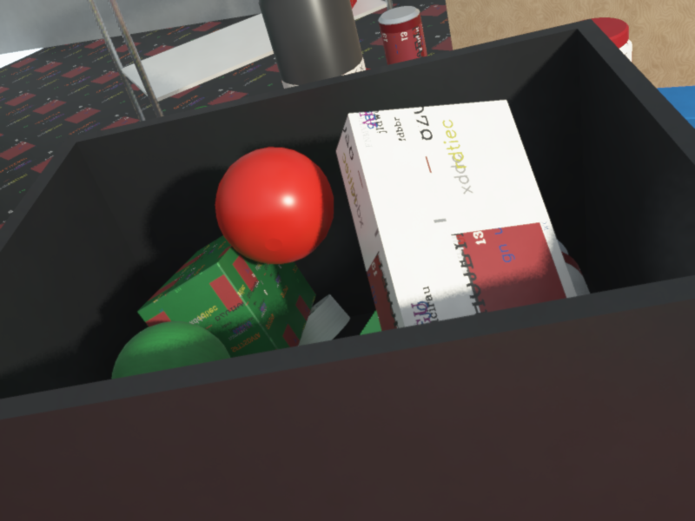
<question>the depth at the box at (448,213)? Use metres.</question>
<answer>0.381 m.</answer>
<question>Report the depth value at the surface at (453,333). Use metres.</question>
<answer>0.270 m.</answer>
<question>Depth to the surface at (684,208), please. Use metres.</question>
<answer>0.347 m.</answer>
